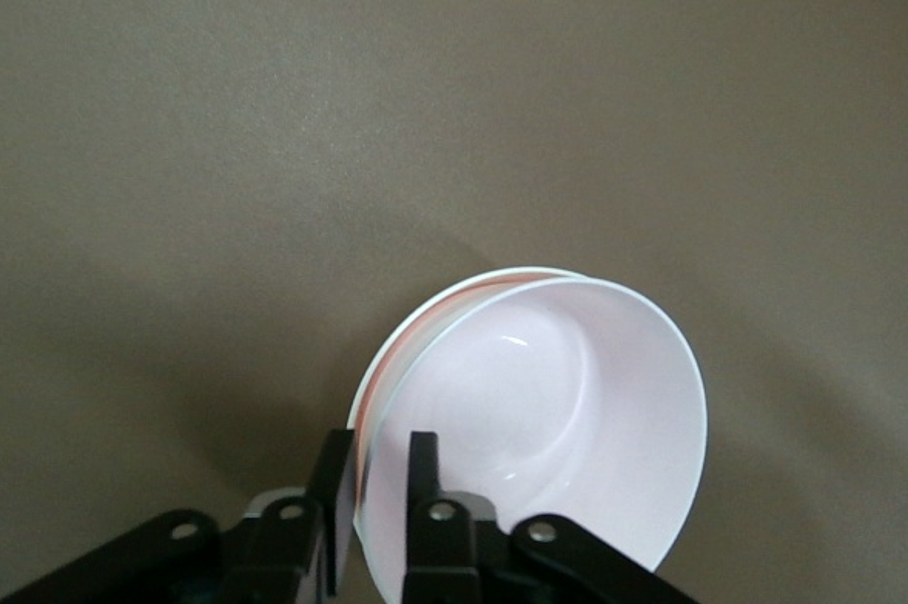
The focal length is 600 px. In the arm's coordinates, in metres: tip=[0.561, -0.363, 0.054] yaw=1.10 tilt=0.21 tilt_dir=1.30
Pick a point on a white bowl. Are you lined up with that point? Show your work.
White bowl: at (384, 382)
Spot straight below the gripper: (361, 407)
Gap right in the picture ~ 0.003 m
Gap up in the picture ~ 0.020 m
Picture right, in the arm's axes = (cos(yaw), sin(yaw)) = (cos(1.10), sin(1.10)) = (0.454, 0.891)
Picture up, in the arm's axes = (-sin(yaw), cos(yaw)) = (-0.891, 0.454)
Move = gap right * picture right + gap up * picture up = 0.003 * (0.454, 0.891) + 0.020 * (-0.891, 0.454) = (-0.016, 0.012) m
Target = tip + move = (0.561, -0.363) + (-0.016, 0.012) = (0.545, -0.351) m
Length of the move = sqrt((-0.016)**2 + 0.012**2) = 0.02000 m
Lined up (within 0.02 m)? 0.02000 >= 0.02, so no
